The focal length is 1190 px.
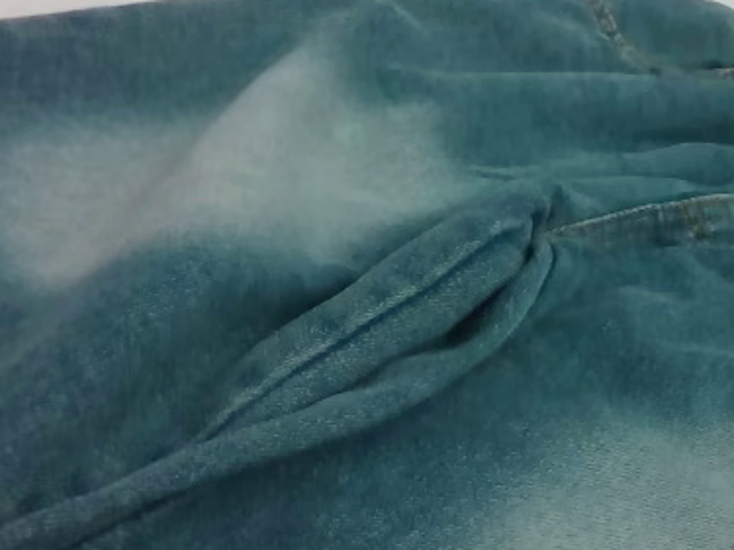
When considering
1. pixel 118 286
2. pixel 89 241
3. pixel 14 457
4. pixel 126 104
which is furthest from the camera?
pixel 126 104

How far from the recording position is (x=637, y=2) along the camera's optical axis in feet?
1.696

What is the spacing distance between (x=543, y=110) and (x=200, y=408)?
20.9 cm

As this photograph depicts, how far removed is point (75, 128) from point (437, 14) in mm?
165

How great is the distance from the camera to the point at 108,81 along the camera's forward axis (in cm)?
37.8

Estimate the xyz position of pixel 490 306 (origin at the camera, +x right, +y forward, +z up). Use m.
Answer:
(0.033, 0.318, -0.008)

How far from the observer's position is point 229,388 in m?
0.273

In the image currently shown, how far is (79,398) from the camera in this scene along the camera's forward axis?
0.255m

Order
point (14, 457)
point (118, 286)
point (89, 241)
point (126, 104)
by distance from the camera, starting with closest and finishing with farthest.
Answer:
point (14, 457), point (118, 286), point (89, 241), point (126, 104)

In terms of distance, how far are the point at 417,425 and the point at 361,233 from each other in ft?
0.228

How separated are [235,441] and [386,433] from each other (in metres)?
0.053

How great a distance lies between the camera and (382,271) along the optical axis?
0.307m

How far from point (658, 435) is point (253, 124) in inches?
5.72

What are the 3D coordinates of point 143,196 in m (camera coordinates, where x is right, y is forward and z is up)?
(-0.061, 0.333, 0.021)

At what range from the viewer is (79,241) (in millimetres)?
317

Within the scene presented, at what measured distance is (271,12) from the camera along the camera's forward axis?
42.5cm

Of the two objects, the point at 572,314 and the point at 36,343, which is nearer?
the point at 36,343

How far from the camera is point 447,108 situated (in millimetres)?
419

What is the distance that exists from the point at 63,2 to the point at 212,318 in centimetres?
17.7

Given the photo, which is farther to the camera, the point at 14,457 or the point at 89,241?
the point at 89,241

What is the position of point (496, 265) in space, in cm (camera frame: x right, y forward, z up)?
(3.5, 32.1, 0.3)

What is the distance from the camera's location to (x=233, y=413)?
0.865 feet
